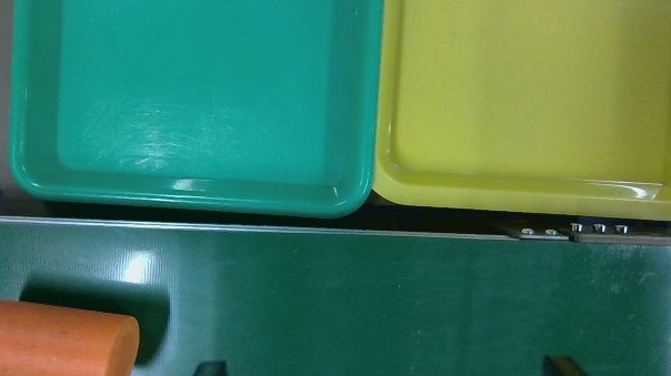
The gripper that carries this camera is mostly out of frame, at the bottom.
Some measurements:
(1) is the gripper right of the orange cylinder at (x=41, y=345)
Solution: yep
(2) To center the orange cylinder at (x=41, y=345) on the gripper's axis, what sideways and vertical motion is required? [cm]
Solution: 18.1 cm left, 4.7 cm down
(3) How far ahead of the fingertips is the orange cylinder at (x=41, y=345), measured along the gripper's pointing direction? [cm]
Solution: 12.2 cm
